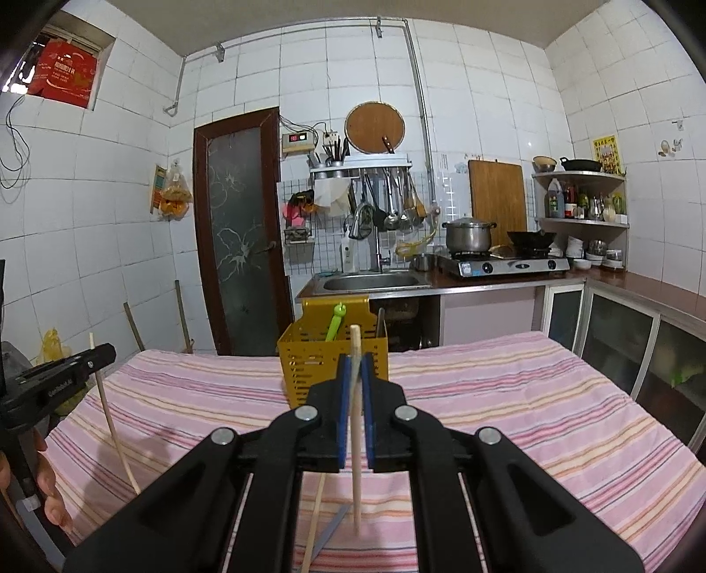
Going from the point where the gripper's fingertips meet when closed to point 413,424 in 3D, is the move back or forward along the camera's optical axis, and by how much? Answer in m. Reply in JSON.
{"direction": "back", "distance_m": 0.059}

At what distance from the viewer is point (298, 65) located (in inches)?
53.78

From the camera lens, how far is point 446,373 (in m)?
0.457

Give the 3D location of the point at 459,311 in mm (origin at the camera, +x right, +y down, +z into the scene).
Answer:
(473, 98, 1161)

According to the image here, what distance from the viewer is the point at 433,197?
1.552 m

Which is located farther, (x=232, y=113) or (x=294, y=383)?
(x=232, y=113)

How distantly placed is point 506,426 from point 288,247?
61.23 inches

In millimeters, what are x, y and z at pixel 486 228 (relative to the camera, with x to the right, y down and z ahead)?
(655, -303, 1214)

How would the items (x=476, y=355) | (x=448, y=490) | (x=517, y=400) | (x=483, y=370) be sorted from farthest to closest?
(x=476, y=355) → (x=483, y=370) → (x=517, y=400) → (x=448, y=490)

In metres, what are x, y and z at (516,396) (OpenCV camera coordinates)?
(0.261, 0.172, 0.356)

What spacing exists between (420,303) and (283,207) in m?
0.994

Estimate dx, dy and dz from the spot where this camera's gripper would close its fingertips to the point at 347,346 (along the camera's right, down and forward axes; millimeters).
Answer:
(-10, 39, 227)

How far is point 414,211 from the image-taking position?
1525 millimetres

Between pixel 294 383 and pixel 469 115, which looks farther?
pixel 469 115

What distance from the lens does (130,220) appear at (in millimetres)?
1200

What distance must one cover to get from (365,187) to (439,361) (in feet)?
4.148

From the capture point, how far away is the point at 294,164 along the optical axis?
1.535 meters

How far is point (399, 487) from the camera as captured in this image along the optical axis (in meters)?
0.240

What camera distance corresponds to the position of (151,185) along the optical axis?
136.0cm

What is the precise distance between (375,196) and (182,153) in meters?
1.442

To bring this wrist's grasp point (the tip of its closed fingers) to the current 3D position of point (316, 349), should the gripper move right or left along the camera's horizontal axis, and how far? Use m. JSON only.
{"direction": "left", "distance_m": 0.052}

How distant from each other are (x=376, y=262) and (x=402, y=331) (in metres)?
0.451

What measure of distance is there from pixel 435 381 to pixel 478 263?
88.8 centimetres

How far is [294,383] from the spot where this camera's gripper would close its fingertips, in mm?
283

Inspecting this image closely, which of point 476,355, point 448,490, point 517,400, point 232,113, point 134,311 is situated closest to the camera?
point 448,490

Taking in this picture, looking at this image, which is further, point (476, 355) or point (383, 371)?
point (476, 355)

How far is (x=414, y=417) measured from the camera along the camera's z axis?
73 mm
